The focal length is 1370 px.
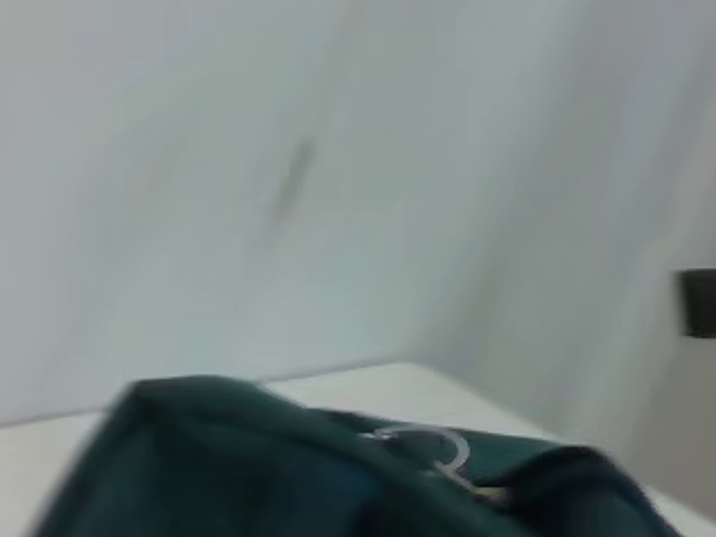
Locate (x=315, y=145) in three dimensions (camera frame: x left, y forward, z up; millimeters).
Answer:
(21, 687, 62)

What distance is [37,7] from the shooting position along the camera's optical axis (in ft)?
1.592

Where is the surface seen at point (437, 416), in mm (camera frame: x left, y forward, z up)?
(-48, 838, -90)

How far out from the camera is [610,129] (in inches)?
41.55

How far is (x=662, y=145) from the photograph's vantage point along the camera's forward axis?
118.0cm

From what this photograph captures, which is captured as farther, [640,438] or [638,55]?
[640,438]

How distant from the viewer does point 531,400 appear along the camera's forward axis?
3.871 ft

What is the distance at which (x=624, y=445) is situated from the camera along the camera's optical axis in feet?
5.062

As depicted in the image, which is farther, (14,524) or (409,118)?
(409,118)

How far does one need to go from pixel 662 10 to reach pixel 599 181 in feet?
0.454

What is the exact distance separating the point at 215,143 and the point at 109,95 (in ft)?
0.273

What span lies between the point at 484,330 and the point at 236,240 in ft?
1.259

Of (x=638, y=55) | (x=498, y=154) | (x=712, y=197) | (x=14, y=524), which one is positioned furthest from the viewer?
(x=712, y=197)

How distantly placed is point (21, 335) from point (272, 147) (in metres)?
0.162

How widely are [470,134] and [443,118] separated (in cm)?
4.5

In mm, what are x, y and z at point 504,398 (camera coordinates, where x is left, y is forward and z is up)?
(-120, 1120, -106)

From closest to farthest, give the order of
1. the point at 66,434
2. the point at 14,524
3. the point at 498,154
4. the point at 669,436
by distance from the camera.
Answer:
the point at 14,524
the point at 66,434
the point at 498,154
the point at 669,436

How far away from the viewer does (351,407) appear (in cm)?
78.5

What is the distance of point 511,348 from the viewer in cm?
107.9

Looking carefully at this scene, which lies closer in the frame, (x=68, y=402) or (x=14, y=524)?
(x=14, y=524)

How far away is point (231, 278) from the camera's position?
26.50 inches

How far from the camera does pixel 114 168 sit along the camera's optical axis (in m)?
0.559

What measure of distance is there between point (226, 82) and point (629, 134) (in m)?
0.568
